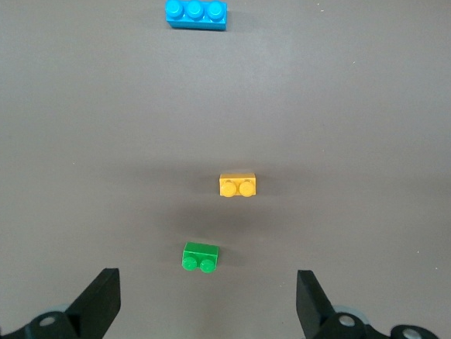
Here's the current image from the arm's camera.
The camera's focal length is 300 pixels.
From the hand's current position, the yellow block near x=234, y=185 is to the right.
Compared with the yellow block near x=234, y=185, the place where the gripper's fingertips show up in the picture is lower.
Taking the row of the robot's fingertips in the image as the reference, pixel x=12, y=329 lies below it.
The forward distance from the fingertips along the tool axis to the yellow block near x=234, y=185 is 35.0 centimeters.
